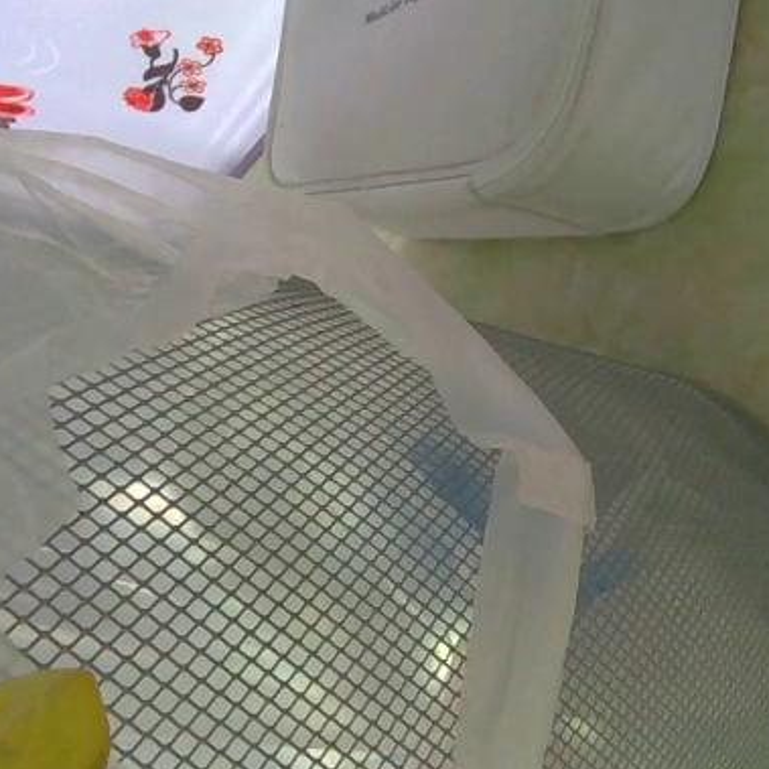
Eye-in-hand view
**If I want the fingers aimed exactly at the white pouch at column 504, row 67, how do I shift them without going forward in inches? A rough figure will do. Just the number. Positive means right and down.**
(1, -2)

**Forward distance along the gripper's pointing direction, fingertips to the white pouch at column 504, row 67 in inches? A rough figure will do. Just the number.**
10

